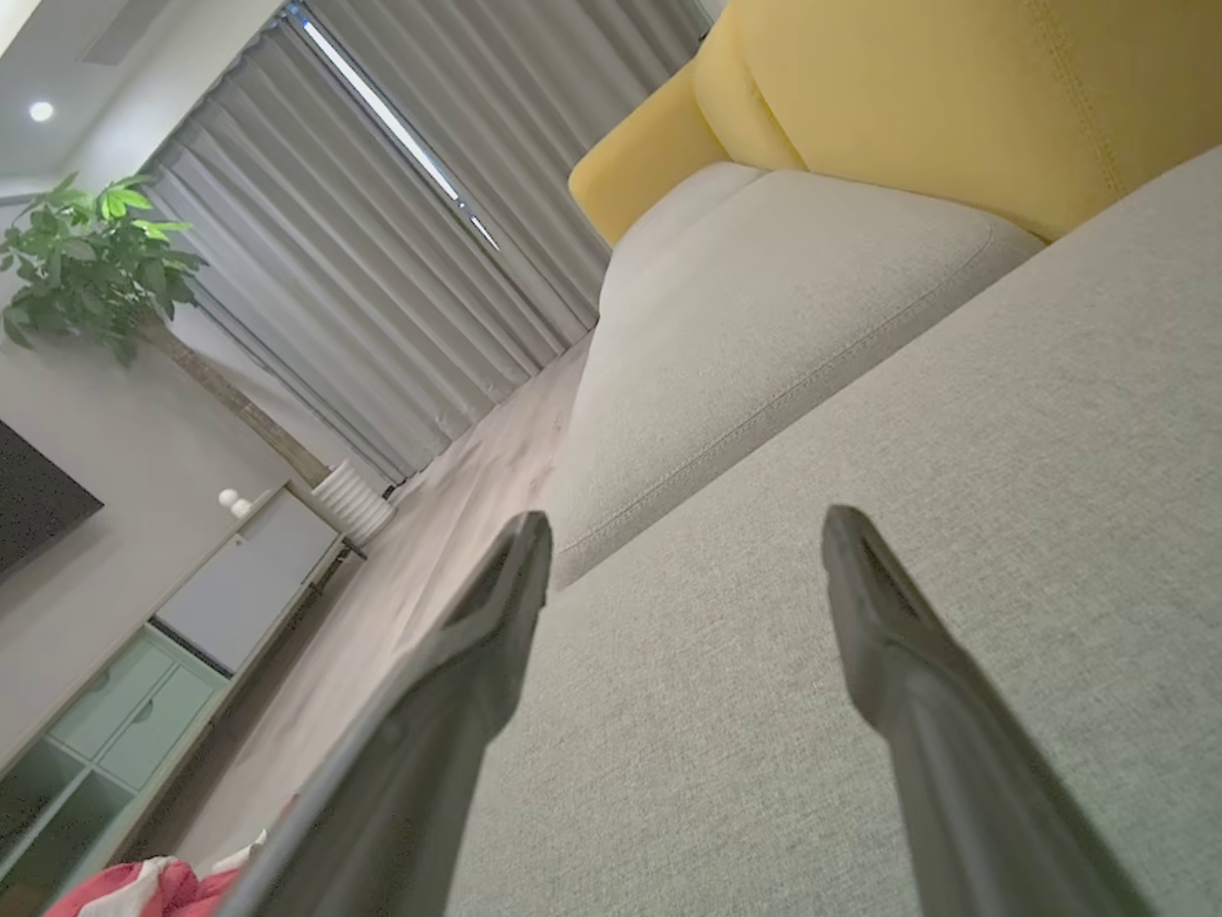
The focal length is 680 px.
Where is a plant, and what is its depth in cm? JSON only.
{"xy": [94, 258], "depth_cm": 265.8}
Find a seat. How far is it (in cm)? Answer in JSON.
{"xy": [1171, 503], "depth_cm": 22.2}
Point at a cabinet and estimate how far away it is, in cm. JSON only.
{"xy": [70, 767], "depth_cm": 173.8}
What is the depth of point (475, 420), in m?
3.889
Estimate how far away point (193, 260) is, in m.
2.823
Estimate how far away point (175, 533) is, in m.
2.695
